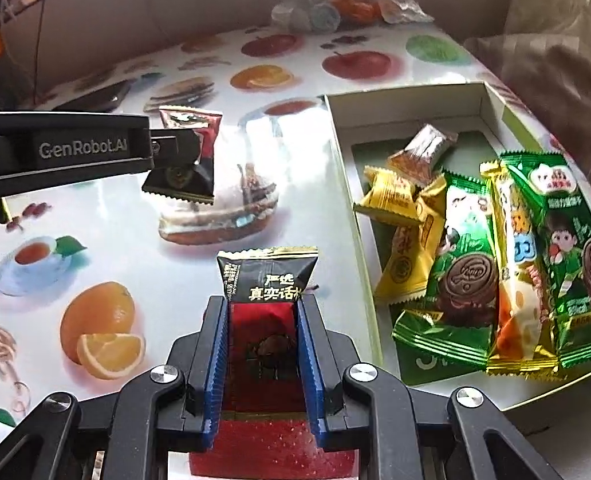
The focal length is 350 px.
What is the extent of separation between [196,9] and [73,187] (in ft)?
1.36

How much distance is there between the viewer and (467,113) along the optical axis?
275 millimetres

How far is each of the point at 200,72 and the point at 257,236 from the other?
0.31 metres

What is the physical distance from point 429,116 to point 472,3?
0.47m

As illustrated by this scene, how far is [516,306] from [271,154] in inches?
8.65

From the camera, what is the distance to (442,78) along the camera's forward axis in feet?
1.08

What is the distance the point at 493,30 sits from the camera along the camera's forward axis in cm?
53.9

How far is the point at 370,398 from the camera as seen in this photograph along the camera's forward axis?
0.243ft

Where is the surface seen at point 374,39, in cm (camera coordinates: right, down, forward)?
(11.4, -27.0, 41.8)

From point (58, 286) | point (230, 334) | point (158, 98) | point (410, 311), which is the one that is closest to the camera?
point (230, 334)

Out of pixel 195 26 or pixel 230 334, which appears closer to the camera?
pixel 230 334

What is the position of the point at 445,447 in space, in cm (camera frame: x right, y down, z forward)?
(3.6, 4.8, 6.6)

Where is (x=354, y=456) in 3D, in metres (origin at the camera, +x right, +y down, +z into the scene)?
(0.031, 0.104, 0.145)

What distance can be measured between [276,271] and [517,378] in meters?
0.14

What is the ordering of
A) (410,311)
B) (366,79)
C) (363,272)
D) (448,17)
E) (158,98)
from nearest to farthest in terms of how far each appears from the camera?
(410,311) < (363,272) < (366,79) < (158,98) < (448,17)

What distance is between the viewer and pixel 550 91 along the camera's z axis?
436mm

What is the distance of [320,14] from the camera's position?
43.8 centimetres

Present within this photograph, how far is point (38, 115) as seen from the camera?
0.198ft

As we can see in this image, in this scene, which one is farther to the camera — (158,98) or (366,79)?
(158,98)

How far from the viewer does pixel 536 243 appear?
6.08 inches

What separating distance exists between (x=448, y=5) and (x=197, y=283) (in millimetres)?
664

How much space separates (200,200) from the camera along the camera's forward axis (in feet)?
0.57

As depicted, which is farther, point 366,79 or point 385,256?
point 366,79
